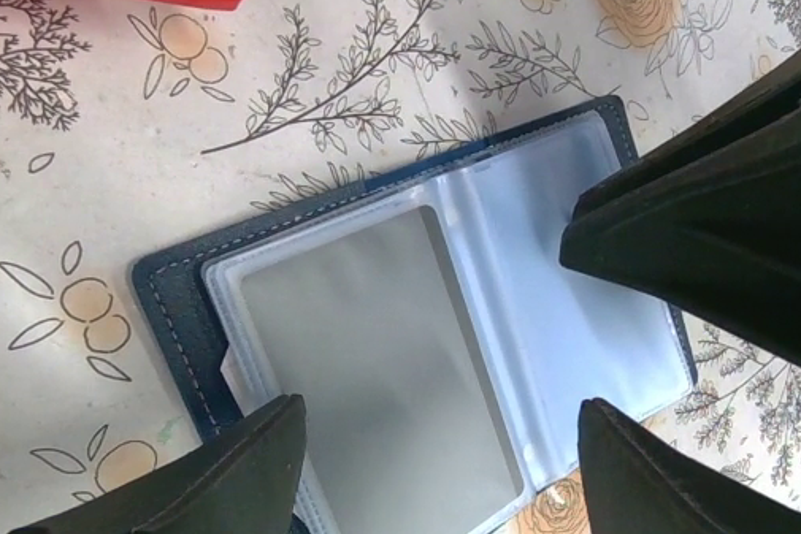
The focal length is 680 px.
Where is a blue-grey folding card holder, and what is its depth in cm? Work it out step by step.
Pixel: (386, 300)
Edges: (372, 179), (498, 525)
Size in pixels = √((498 − 372)² + (525 − 179)²) = 368 px
Actual size ≈ 9.8 cm
Depth = focal length × actual size / size in pixels = 680 × 9.8 / 368 = 18.1 cm
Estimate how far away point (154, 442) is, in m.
0.15
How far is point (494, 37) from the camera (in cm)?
19.6
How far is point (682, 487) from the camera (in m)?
0.09
